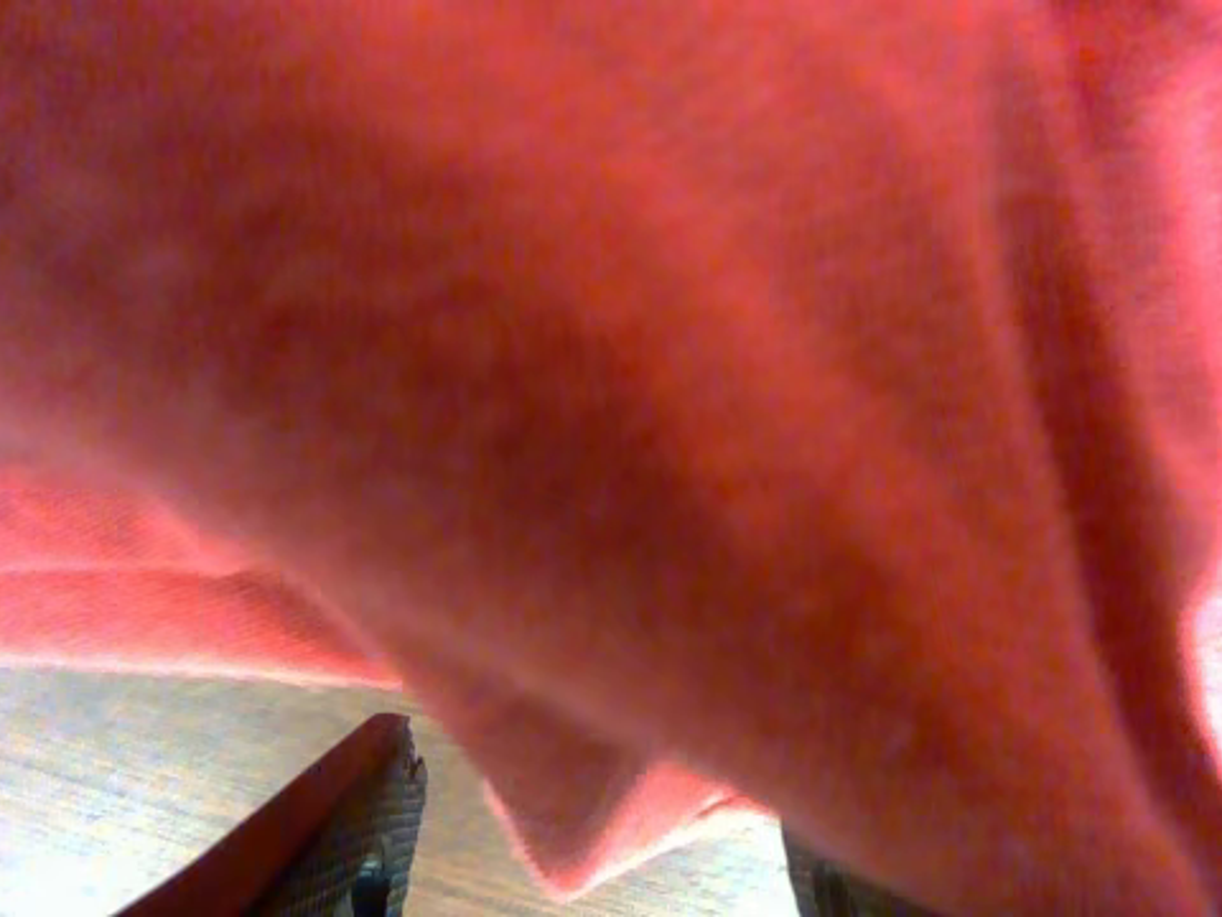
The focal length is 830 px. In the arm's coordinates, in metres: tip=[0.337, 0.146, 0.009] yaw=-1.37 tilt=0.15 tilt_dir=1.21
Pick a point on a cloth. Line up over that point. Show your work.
Cloth: at (1202, 396)
Where the gripper would land: (605, 716)
Error right in the picture ≈ 0.066 m
Error up in the picture ≈ 0.041 m
Picture right, in the arm's axes = (cos(yaw), sin(yaw)) = (cos(-1.37), sin(-1.37)) = (0.199, -0.980)
Picture up, in the arm's axes = (-sin(yaw), cos(yaw)) = (0.980, 0.199)
Move = error right × picture right + error up × picture up = 0.066 × (0.199, -0.980) + 0.041 × (0.980, 0.199) = (0.053, -0.057) m
Goal = tip + move = (0.337, 0.146) + (0.053, -0.057) = (0.390, 0.089) m
Distance to move = √(0.053² + (-0.057)²) = 0.078 m
Already lined up (within 0.02 m)? 0.078 ≥ 0.02, so no
